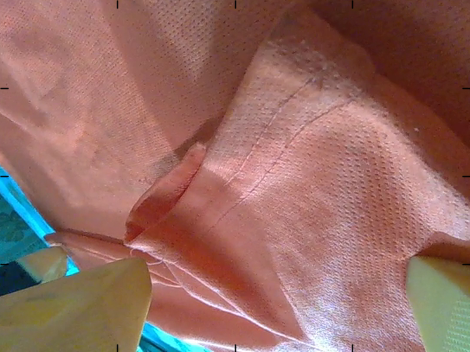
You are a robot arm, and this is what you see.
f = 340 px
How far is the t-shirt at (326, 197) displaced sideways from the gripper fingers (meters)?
0.012 right
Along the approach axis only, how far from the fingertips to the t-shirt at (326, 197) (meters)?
0.007
